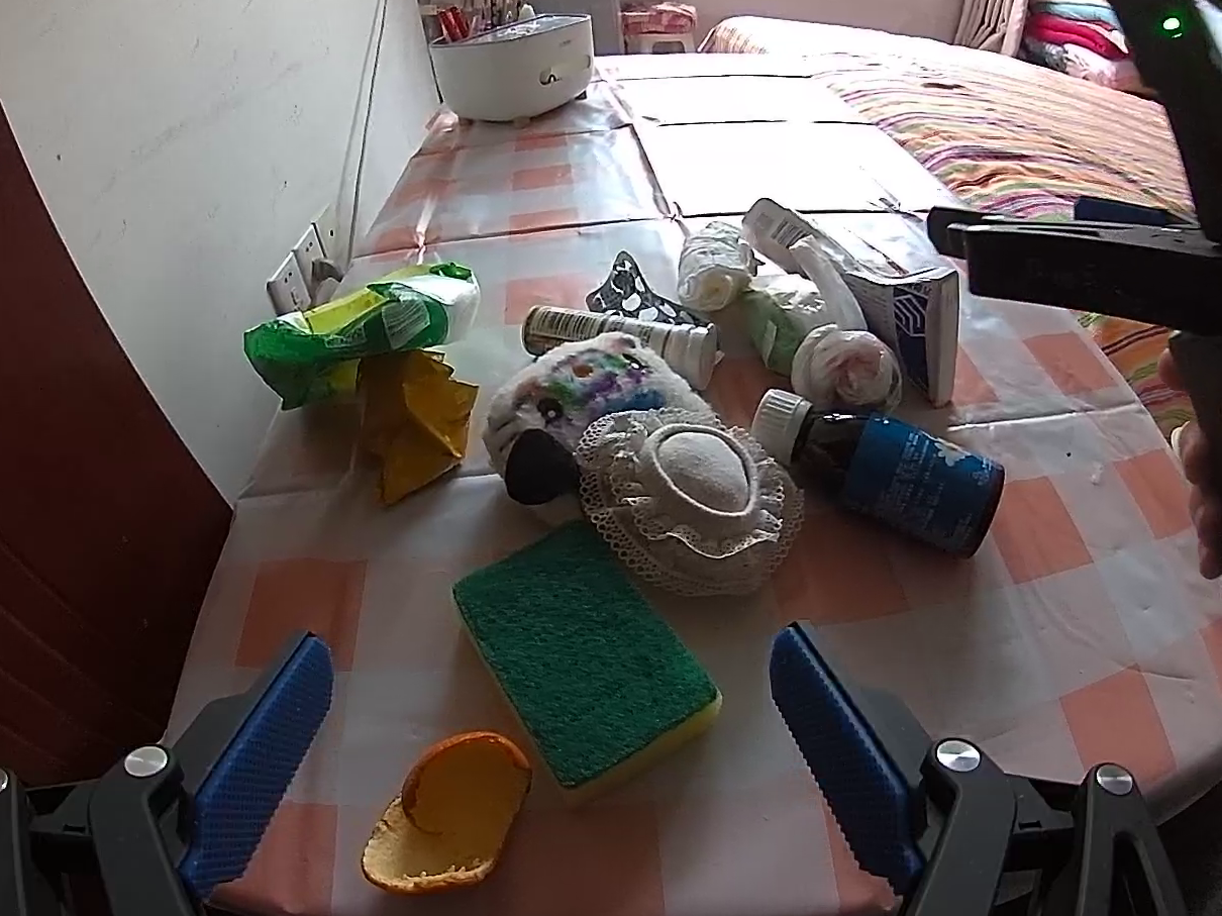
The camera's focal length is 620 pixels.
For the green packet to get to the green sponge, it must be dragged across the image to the right.
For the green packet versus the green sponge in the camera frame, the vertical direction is up.
